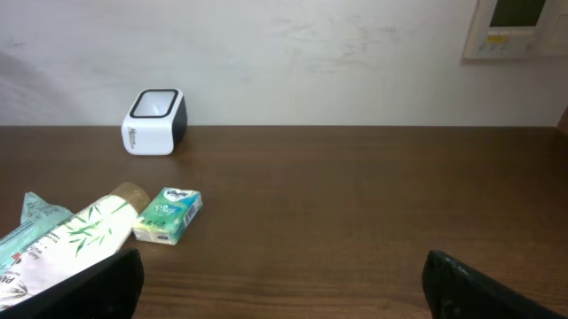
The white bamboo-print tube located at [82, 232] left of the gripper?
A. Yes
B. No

A. Yes

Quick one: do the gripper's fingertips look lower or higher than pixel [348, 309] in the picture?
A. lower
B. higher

B. higher

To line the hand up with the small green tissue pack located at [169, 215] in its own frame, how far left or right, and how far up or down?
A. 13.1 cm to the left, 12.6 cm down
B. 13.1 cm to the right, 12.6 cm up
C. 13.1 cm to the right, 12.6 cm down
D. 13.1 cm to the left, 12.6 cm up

A. 13.1 cm to the left, 12.6 cm down

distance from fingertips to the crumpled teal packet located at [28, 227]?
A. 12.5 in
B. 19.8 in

A. 12.5 in

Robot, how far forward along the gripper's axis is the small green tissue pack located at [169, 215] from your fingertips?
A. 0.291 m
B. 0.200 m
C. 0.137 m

B. 0.200 m

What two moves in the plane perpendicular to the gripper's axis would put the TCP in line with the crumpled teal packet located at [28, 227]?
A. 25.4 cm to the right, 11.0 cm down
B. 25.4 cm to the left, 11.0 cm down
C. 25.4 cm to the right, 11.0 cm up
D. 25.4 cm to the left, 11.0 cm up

B. 25.4 cm to the left, 11.0 cm down

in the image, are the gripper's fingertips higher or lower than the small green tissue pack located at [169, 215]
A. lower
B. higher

A. lower

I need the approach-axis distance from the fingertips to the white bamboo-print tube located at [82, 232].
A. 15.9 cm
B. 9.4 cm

A. 15.9 cm

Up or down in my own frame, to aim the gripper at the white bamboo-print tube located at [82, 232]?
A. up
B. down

B. down

